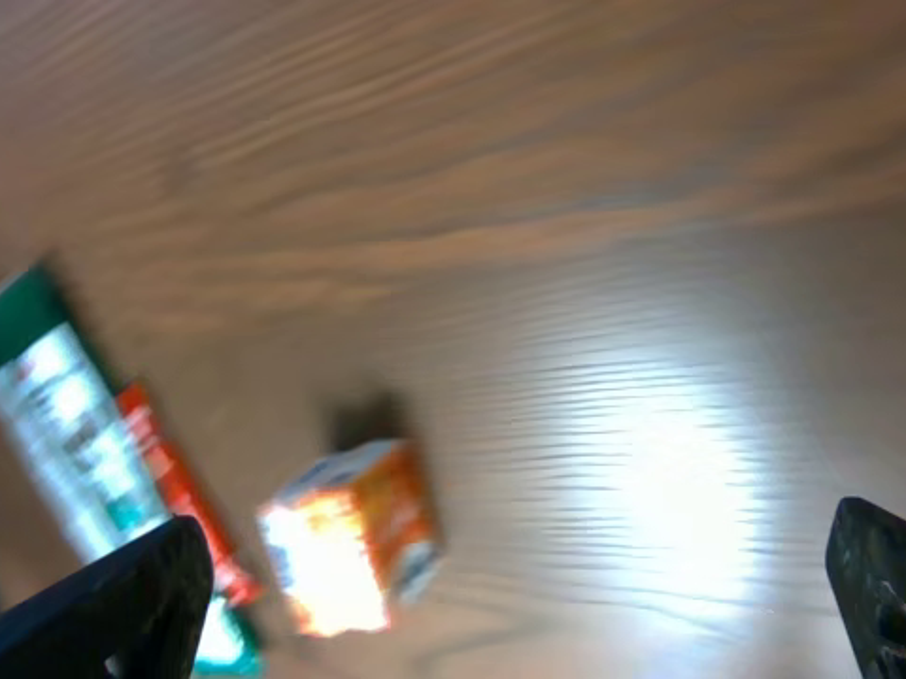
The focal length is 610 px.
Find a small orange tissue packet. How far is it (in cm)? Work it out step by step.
Pixel: (350, 534)
Edges: (327, 459), (386, 628)
Apparent size = √((386 - 327)² + (628 - 459)²) = 179 px
Actual size ≈ 8.3 cm
Distance from the camera = focal length × actual size / apparent size = 610 × 8.3 / 179 = 28.3 cm
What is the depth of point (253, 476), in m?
0.360
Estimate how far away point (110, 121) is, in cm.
31.2
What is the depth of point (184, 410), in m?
0.366
